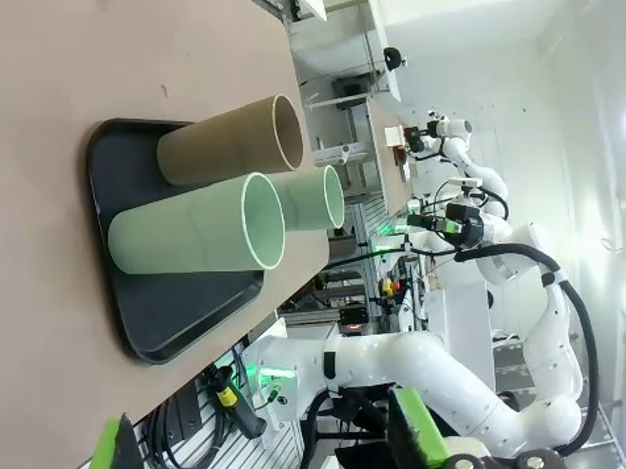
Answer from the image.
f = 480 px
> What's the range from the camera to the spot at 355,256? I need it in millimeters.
2346 millimeters
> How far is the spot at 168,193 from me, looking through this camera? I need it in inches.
21.7 inches
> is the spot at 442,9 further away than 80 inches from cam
yes
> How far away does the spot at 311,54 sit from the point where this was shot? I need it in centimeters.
406.0 centimeters
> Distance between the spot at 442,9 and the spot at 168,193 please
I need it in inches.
161.8 inches
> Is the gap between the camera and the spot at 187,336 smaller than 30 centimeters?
no
